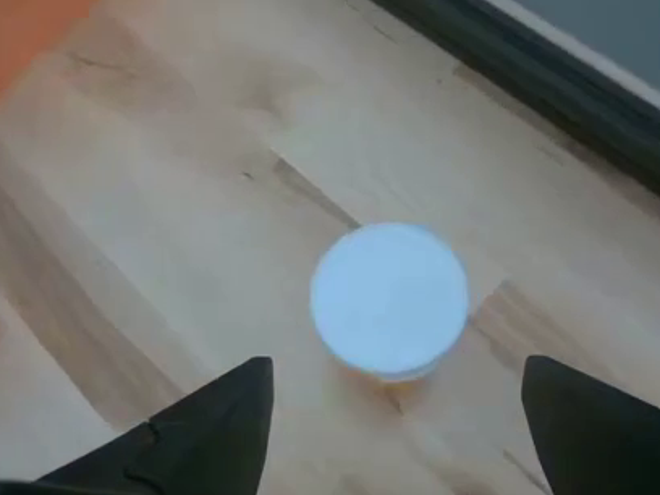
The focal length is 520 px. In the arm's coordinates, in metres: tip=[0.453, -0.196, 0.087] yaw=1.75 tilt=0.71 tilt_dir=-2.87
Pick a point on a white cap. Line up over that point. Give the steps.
White cap: pixel (389, 300)
Where the gripper would land: (397, 419)
Offset right in the picture ≈ -0.002 m
Offset up in the picture ≈ 0.028 m
Picture right, in the arm's axes = (cos(yaw), sin(yaw)) = (cos(1.75), sin(1.75)) = (-0.178, 0.984)
Picture up, in the arm's axes = (-sin(yaw), cos(yaw)) = (-0.984, -0.178)
Move = offset right × picture right + offset up × picture up = -0.002 × (-0.178, 0.984) + 0.028 × (-0.984, -0.178) = (-0.027, -0.007) m
Target = tip + move = (0.453, -0.196) + (-0.027, -0.007) = (0.426, -0.203) m
Distance to move = √((-0.027)² + (-0.007)²) = 0.028 m
Lined up already (within 0.02 m)? 0.028 ≥ 0.02, so no
